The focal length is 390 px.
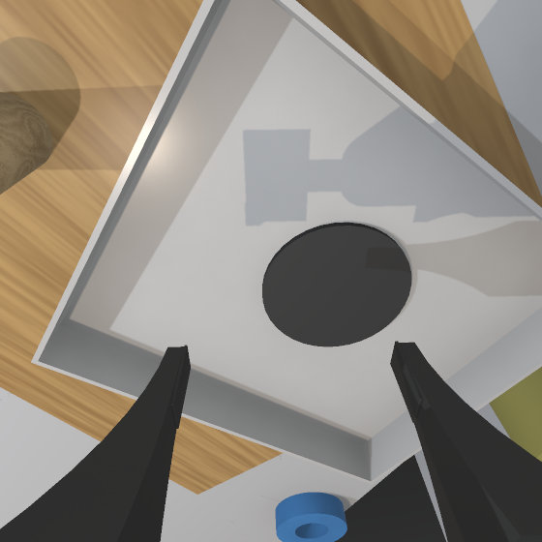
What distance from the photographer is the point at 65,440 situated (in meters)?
0.309

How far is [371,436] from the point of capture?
0.316m

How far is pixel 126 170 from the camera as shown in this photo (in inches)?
6.23

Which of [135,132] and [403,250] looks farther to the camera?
[403,250]

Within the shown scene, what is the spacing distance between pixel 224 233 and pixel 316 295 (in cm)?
6.6

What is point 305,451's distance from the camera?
0.921ft

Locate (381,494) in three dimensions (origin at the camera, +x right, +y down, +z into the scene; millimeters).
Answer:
(601, 1209, 2105)

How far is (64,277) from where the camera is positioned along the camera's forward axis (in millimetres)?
224

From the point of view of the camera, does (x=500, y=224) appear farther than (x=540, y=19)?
Yes

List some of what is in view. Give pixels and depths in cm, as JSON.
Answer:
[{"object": "coaster", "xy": [336, 285], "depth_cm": 22.6}, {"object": "tray", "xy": [269, 180], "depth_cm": 19.4}]

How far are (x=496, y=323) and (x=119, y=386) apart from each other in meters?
0.241

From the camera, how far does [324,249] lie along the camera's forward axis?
0.212 metres

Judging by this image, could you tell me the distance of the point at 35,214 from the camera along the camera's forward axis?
20.2cm

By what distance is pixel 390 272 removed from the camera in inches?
8.76

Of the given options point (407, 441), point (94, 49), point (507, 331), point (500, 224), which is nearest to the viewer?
point (94, 49)

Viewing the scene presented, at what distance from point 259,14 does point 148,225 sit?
0.365ft

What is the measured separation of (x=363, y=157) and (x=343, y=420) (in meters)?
0.207

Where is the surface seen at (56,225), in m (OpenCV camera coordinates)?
(-0.114, -0.024, 0.206)
